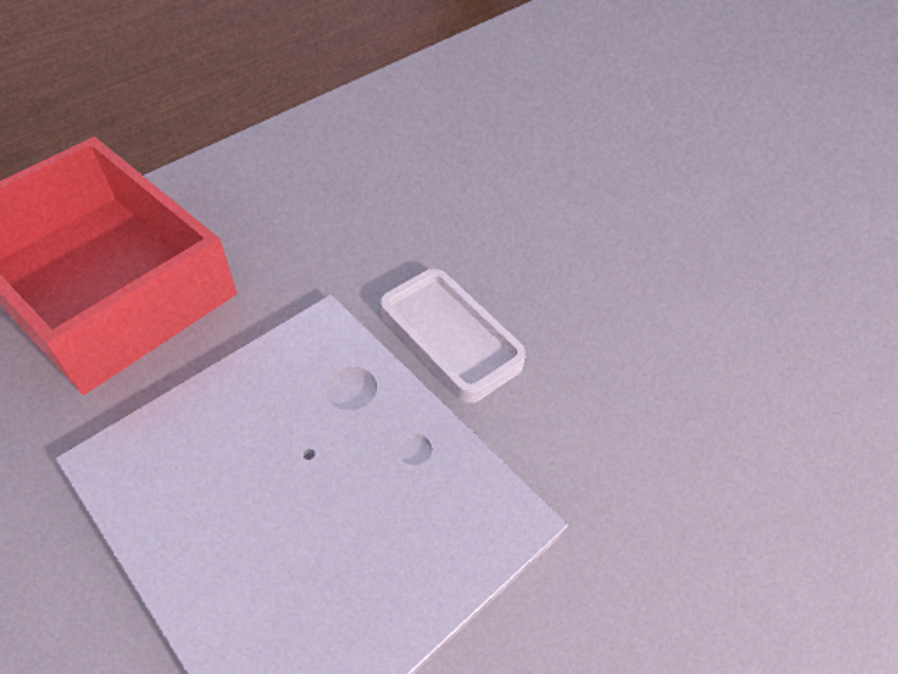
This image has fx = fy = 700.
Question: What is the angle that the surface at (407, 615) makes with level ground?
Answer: 0 deg

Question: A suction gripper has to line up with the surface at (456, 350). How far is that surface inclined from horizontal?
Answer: 0 deg

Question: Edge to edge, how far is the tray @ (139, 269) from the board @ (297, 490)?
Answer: 3.5 cm

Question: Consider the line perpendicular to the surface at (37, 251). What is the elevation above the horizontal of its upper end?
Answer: 89 deg

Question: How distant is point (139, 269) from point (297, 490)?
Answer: 20.0 cm

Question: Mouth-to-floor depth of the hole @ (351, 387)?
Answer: 0.7 cm

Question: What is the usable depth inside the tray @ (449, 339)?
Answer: 0.8 cm

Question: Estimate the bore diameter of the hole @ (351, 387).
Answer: 3.0 cm

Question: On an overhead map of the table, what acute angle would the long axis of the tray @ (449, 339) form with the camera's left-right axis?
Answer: 51 deg

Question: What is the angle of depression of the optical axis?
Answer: 52 deg

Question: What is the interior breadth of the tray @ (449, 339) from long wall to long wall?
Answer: 4.0 cm

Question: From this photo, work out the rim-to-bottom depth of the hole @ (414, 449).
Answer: 0.5 cm

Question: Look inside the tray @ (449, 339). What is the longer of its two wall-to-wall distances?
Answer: 8.1 cm

